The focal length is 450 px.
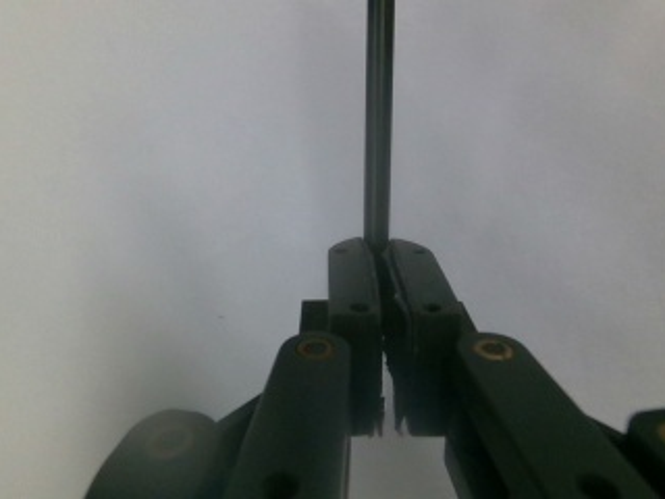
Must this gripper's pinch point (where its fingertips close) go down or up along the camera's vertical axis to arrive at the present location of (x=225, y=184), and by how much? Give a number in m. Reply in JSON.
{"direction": "up", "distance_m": 0.028}

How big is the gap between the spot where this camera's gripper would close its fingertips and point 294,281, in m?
0.039

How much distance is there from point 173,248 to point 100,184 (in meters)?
0.037

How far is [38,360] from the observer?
5.89 inches

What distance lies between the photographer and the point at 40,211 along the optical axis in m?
0.159

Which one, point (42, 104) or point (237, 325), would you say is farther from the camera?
point (42, 104)

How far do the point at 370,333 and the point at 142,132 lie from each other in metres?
0.126

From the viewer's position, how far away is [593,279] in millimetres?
133

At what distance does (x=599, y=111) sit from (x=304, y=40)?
3.96 inches

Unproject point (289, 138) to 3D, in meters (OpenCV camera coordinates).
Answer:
(-0.014, -0.038, 0.153)

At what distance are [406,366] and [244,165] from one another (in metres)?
0.100

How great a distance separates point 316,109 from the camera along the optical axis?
15.4 cm

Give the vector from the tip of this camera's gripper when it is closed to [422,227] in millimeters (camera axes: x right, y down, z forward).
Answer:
(19, -13, 30)

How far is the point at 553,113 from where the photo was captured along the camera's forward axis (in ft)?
0.470

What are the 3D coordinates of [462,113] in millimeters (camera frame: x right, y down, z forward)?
(43, -45, 147)

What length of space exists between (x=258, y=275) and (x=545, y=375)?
99 millimetres

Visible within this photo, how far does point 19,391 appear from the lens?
14.9 centimetres

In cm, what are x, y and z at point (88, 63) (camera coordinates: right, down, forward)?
(-9.1, -6.9, 16.8)

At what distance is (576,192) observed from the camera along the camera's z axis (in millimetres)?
138

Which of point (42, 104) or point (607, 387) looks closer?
point (607, 387)

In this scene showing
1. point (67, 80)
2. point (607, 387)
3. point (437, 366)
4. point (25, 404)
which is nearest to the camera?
point (437, 366)

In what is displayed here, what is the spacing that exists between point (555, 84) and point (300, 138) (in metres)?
0.085

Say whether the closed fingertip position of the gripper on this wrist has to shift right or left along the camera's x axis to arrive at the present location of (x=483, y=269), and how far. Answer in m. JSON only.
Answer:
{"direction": "right", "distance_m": 0.036}

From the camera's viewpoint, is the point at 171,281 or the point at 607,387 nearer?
the point at 607,387

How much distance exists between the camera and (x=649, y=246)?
0.133 m

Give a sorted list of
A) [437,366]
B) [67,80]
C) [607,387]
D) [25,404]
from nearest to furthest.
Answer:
[437,366], [607,387], [25,404], [67,80]

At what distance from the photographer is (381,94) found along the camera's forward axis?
80 mm
